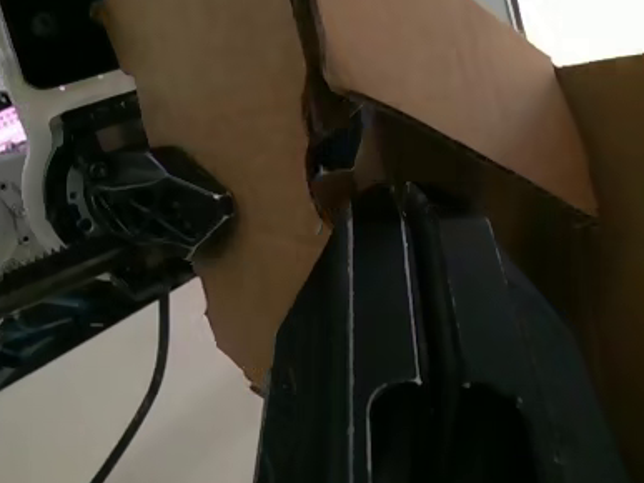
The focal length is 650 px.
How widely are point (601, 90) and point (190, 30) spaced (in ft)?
0.249

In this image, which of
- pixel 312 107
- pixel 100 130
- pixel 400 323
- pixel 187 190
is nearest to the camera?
pixel 400 323

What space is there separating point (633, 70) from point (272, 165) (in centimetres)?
6.2

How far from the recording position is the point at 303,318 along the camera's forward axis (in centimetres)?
7.0

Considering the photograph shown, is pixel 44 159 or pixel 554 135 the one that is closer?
pixel 554 135

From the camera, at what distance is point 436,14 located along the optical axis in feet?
0.331

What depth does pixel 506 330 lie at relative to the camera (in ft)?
0.216

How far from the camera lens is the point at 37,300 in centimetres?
18.1

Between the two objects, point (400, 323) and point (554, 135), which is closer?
point (400, 323)

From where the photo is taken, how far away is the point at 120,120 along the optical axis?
0.199m

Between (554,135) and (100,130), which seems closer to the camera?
(554,135)

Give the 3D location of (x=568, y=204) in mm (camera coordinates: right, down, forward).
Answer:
(41, -6, 106)

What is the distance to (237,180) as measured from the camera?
0.128m

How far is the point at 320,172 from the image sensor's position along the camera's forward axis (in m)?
0.100

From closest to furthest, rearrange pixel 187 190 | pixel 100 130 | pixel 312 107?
pixel 312 107
pixel 187 190
pixel 100 130

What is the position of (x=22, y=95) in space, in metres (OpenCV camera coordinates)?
(-0.087, -0.042, 0.188)

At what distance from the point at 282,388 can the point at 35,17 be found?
16.3cm

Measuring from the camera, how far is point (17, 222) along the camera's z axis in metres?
0.260

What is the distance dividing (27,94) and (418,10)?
0.446 ft

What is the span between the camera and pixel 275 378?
0.219 feet

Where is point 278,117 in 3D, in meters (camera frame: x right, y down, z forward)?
(-0.007, -0.019, 0.100)

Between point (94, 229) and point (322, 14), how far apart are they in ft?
0.438
